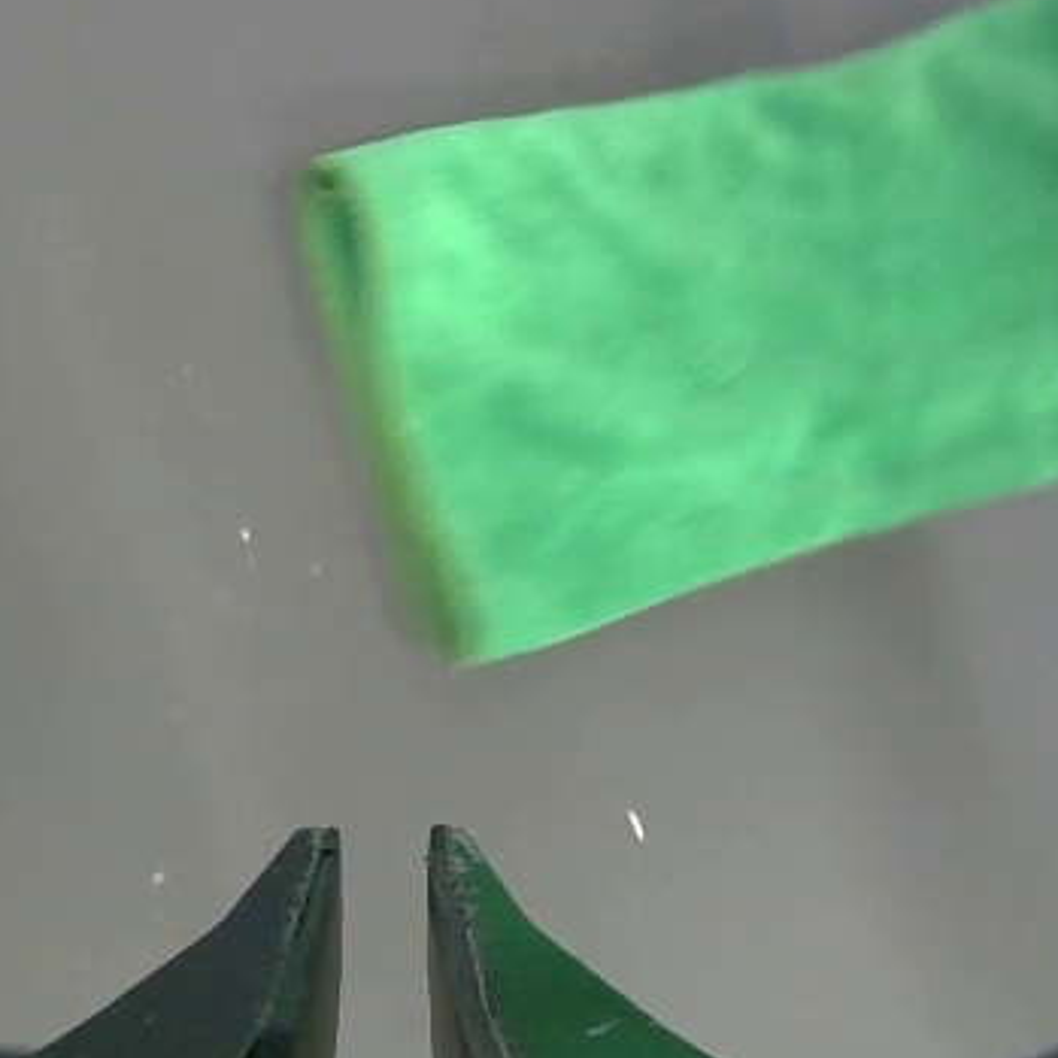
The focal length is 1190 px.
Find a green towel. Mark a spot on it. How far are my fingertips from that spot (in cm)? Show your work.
Where the fingertips would meet: at (380, 858), depth ≈ 14.9 cm
Green towel: at (677, 341), depth ≈ 35.9 cm
Ahead = object depth − fingertip depth = 35.9 − 14.9 = 21.0 cm
Right of the fingertips ≈ 9.2 cm
Down from the fingertips ≈ -13.0 cm
Distance = √(ahead² + right² + down²) = √(21.0² + 9.2² + (-13.0)²) = 26.4 cm
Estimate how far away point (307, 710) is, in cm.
32.1
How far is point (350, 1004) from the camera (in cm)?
32.2
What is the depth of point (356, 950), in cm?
32.3
